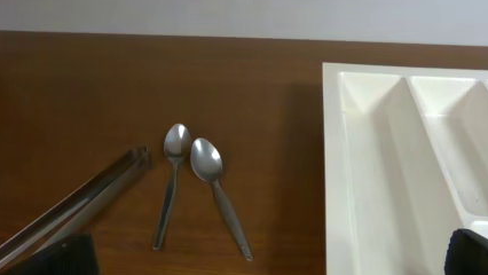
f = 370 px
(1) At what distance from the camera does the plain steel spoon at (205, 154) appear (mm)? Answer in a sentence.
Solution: The distance from the camera to the plain steel spoon at (205, 154) is 347 mm.
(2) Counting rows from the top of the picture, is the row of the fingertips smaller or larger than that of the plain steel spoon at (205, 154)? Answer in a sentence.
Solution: The row number is larger for the fingertips.
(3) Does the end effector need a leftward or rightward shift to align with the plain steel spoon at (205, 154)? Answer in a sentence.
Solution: In the photo, the plain steel spoon at (205, 154) is found to the left of the gripper.
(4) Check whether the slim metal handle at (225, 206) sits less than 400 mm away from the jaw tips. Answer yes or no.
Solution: yes
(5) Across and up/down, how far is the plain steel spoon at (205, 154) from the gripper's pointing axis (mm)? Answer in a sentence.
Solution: The in-plane displacement from the gripper axis to the plain steel spoon at (205, 154) amounts to 64 mm to the left and 109 mm down.
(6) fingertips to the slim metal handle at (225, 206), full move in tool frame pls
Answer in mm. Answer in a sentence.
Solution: The fingertips will meet the slim metal handle at (225, 206) after a gripper-frame move of 42 mm to the left, 137 mm down and 185 mm forward.
